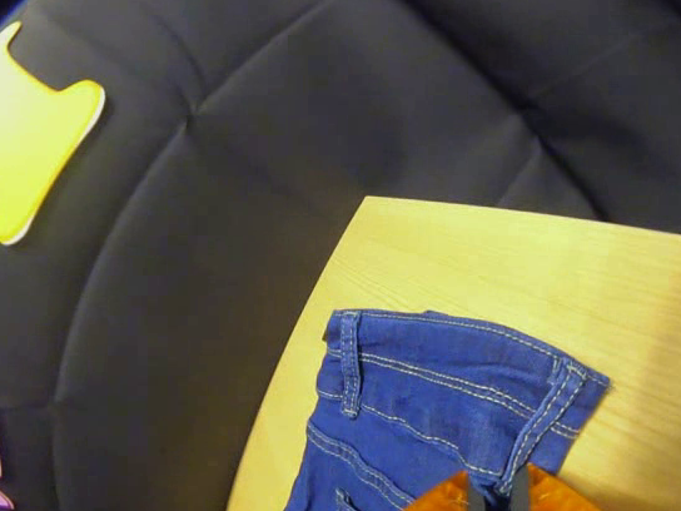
[request] How far does the jeans @ (421, 410) lie from the point of view of this shot? Answer in mm. Answer in JSON.
[reply] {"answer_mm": 181}
[request] Depth ordering question: the point at (407, 367) in front of the point at (601, 332) relative to the camera? Answer in JSON.
[reply] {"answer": false}
[request] I'd like the distance from the camera to the point at (286, 332). Answer in mm. Answer in JSON.
[reply] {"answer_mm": 428}
